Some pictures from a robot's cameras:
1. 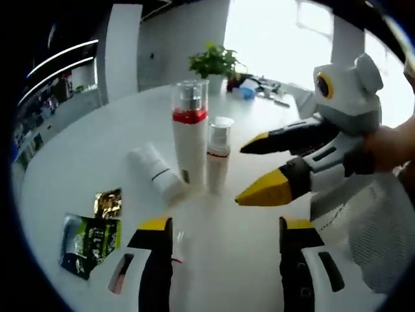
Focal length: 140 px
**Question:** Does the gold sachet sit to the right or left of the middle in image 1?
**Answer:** left

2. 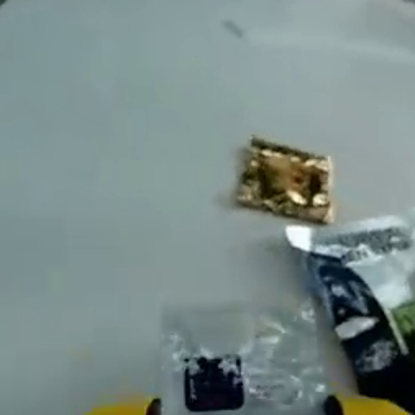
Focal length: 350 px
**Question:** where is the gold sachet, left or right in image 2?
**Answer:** right

